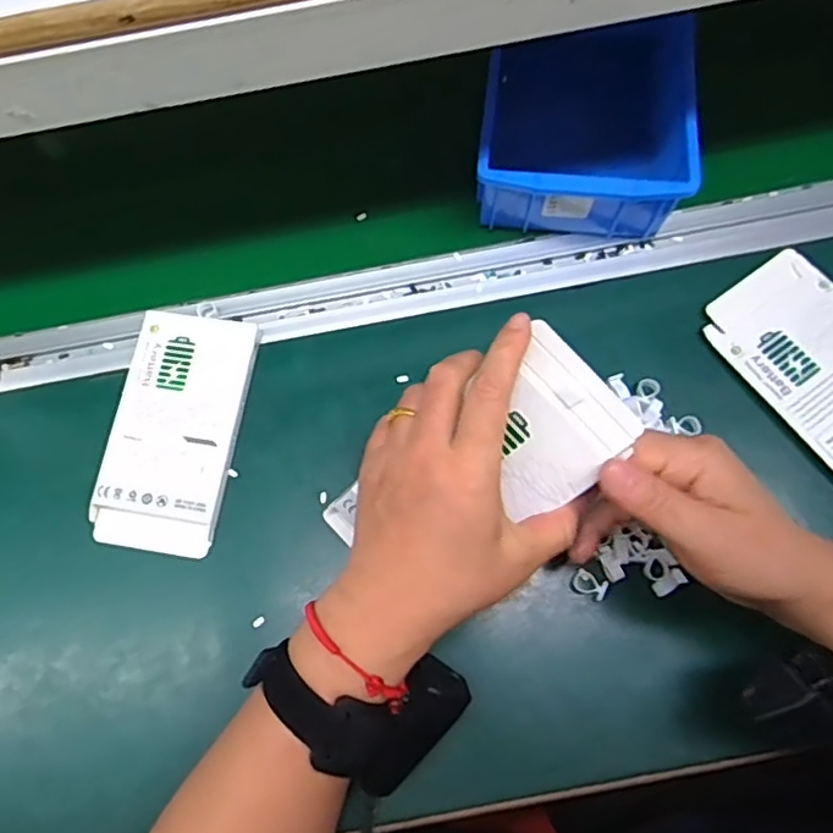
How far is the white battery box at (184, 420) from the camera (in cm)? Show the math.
Edge pixels: (199, 316), (144, 551)
Real size ≈ 15.6 cm
Size in the image = sqrt((199 - 144)^2 + (551 - 316)^2) = 241 px
Focal length ≈ 690 px
Distance = focal length * real size / size in the image = 690 * 15.6 / 241 = 44.7 cm
